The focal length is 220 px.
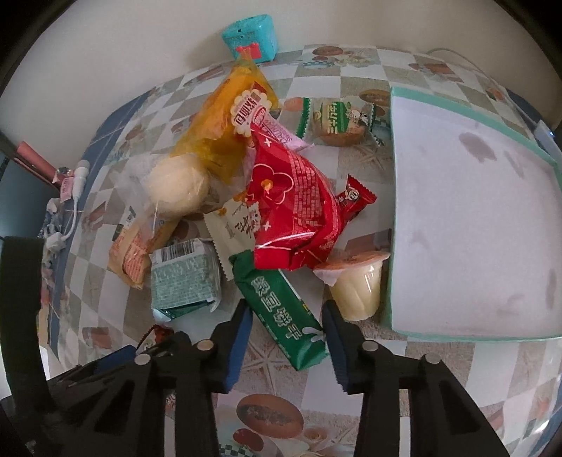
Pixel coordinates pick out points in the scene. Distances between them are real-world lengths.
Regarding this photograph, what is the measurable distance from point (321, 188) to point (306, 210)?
1.4 cm

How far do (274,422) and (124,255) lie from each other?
0.18m

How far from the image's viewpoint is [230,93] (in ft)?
0.40

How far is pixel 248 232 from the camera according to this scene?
15.2cm

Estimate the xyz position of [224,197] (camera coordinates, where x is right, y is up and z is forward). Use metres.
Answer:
(-0.055, 0.045, 0.187)

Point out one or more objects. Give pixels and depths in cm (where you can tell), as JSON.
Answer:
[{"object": "green biscuit bar", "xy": [285, 313], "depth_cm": 10.6}, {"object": "round pale bun", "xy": [177, 188], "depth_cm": 14.1}, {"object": "shallow white tray", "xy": [474, 225]}, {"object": "red bag", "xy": [299, 207], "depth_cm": 10.9}]

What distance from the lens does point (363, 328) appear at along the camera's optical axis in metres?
0.13

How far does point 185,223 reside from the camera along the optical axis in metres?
0.19

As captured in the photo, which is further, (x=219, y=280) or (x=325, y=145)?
(x=325, y=145)

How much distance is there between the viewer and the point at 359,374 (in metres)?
0.07

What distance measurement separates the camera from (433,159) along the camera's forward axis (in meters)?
0.15

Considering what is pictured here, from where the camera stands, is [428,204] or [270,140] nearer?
[270,140]

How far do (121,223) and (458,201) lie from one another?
36.5 centimetres

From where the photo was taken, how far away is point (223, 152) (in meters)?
0.14

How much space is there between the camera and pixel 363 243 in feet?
0.49

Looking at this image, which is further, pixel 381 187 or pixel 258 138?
pixel 381 187

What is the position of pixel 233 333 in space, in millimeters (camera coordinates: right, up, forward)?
(-22, -37, 87)
